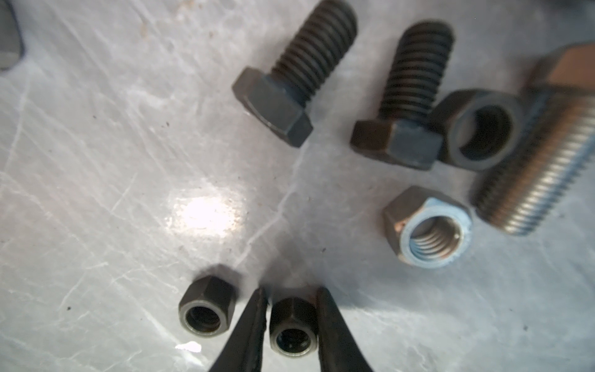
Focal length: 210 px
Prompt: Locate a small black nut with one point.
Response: 293,336

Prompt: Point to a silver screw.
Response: 531,167

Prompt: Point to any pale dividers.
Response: I'd need a view that shows the pale dividers, and this one doesn't.

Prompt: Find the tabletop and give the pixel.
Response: 96,161

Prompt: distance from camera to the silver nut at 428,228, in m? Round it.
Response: 0.08 m.

